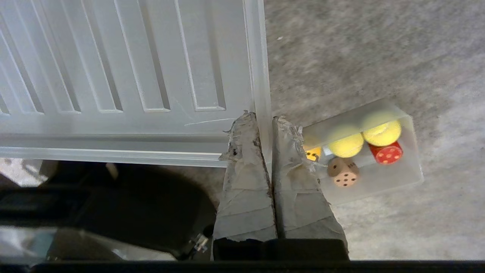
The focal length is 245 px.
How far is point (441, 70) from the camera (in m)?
0.424
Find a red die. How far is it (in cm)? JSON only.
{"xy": [386, 152], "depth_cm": 47.3}
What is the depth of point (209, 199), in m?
0.662
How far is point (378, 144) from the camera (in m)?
0.461
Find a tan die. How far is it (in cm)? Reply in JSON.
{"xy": [342, 172], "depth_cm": 51.6}
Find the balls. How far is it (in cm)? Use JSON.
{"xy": [345, 144], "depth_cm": 45.9}
